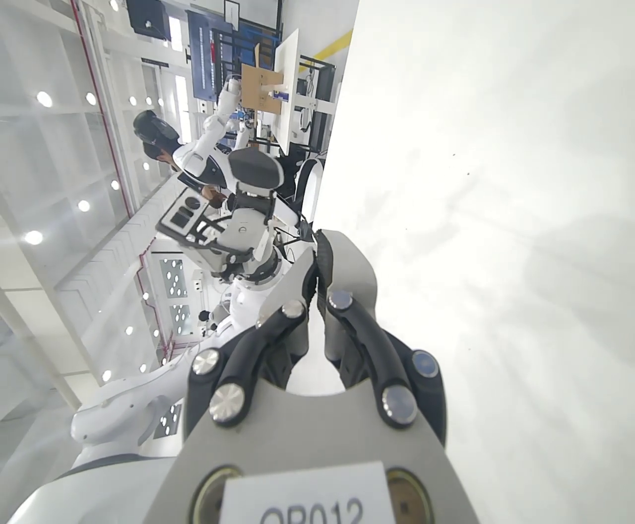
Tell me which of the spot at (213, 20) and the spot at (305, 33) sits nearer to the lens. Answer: the spot at (305, 33)
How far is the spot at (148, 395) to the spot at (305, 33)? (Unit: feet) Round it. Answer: ~12ft
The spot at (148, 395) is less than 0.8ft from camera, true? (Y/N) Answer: N
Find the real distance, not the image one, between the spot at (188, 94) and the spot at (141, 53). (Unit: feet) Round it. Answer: ~3ft
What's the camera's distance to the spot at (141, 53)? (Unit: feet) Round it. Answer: ~13ft
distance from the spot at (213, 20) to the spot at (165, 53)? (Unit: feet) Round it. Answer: ~4ft
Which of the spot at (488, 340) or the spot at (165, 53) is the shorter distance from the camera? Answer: the spot at (488, 340)
